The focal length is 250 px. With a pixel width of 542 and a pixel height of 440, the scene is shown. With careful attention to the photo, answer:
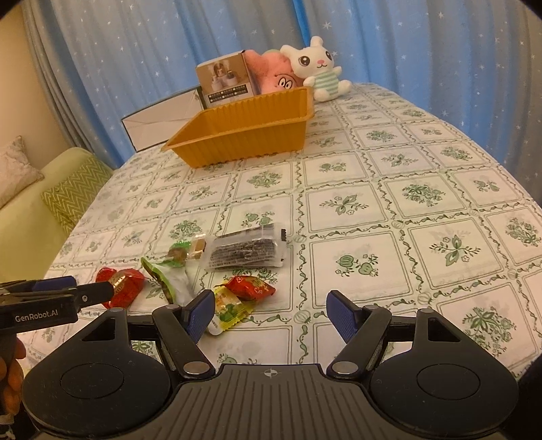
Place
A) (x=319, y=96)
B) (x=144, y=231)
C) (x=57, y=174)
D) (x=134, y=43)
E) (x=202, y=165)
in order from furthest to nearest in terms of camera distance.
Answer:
(x=57, y=174), (x=134, y=43), (x=319, y=96), (x=202, y=165), (x=144, y=231)

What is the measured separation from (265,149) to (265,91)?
1.004ft

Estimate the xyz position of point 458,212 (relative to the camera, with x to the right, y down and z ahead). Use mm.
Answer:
(208, -24, 224)

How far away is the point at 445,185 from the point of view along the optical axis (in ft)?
0.853

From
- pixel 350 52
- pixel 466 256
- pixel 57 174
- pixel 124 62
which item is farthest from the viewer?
pixel 57 174

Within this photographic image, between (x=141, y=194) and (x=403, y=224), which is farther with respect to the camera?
(x=141, y=194)

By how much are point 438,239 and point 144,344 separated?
291mm

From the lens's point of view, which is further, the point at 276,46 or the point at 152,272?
the point at 276,46

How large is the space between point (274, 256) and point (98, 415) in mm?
206

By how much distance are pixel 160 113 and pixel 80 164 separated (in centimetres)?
89.6

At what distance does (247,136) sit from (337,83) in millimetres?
365

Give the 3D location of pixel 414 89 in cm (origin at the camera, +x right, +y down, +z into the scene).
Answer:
(52.1, -52.3, 69.8)

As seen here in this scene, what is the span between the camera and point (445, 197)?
9.67 inches

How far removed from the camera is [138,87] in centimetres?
95.5

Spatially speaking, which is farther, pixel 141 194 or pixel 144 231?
pixel 141 194

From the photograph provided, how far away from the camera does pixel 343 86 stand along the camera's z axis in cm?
56.0

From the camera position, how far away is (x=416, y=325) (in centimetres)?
7.2

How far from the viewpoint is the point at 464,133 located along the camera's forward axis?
0.687 metres

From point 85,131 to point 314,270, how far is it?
1663 millimetres

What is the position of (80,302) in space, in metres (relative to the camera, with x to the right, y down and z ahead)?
(-0.149, 0.053, 0.152)

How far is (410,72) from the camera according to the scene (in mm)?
657

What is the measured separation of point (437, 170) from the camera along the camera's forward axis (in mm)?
284

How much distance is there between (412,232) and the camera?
8.94 inches
